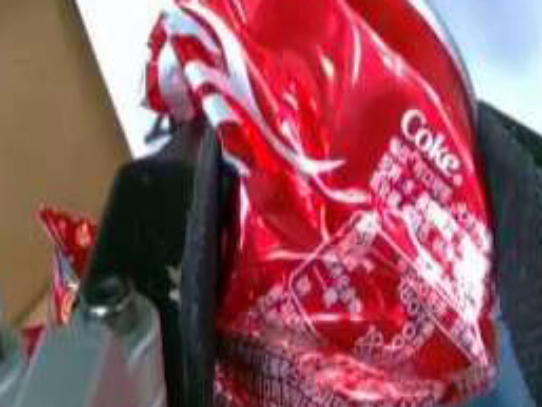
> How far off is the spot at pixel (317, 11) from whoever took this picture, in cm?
12.1 cm
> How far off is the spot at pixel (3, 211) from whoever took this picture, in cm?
89.0 cm
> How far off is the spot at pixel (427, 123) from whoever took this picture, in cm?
12.0 cm
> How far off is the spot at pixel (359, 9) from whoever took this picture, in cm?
12.3 cm
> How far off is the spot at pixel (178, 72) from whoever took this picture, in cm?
12.5 cm
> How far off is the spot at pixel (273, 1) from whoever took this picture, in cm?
12.1 cm
